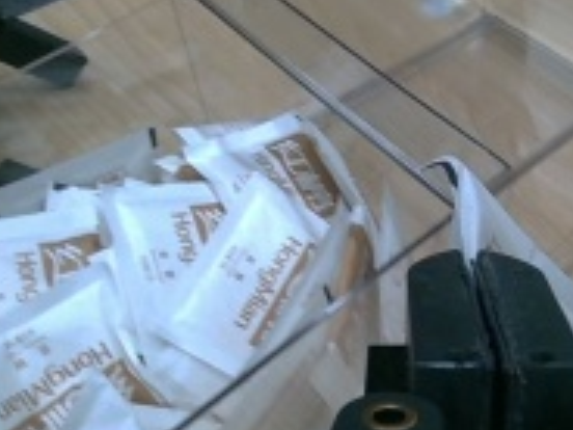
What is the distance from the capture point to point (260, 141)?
282 millimetres

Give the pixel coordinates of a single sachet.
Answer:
[484, 222]

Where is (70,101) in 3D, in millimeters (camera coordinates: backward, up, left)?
(-274, 42, 79)

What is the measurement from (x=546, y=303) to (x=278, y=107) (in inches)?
8.60

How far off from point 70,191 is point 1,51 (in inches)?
5.85

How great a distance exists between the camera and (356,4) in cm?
34.4

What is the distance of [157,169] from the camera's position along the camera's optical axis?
0.964 feet

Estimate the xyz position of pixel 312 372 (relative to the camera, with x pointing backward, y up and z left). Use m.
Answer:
(-0.208, -0.048, -0.009)

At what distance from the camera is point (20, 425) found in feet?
0.661

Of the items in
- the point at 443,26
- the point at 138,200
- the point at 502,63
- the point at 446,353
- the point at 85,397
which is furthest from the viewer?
the point at 443,26

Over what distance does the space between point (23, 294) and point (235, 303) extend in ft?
0.221

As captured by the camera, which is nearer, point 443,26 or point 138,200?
point 138,200

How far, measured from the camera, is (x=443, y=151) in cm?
19.5

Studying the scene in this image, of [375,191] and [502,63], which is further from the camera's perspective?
[502,63]

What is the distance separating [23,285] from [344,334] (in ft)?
0.350

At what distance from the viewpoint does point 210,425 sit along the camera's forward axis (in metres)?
0.189

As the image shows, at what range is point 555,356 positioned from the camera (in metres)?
0.073

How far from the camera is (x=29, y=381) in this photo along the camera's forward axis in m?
0.209
